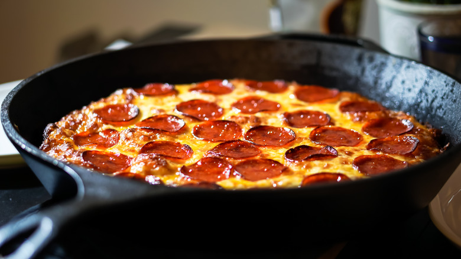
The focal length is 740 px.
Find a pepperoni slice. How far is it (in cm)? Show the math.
Pixel: (335, 136)
Opposite edges: (309, 134), (362, 138)
Size in the image = sqrt((362 - 309)^2 + (138 - 134)^2) = 53 px
Physical size: about 3.4 cm
Distance from the camera = focal length * physical size / size in the image = 740 * 3.4 / 53 = 47.5 cm
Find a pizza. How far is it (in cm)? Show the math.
Pixel: (241, 135)
Opposite edges: (46, 132), (439, 135)
Size in the image = sqrt((439 - 46)^2 + (135 - 132)^2) = 393 px
Physical size: about 25.2 cm
Distance from the camera = focal length * physical size / size in the image = 740 * 25.2 / 393 = 47.5 cm
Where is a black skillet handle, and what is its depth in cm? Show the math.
Pixel: (329, 39)
Opposite edges: (259, 37), (388, 52)
Size in the image = sqrt((388 - 259)^2 + (52 - 37)^2) = 130 px
Physical size: about 10.0 cm
Distance from the camera = focal length * physical size / size in the image = 740 * 10.0 / 130 = 56.9 cm
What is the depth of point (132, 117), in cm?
49.7
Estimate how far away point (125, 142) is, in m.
0.46
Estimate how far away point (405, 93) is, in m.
0.51
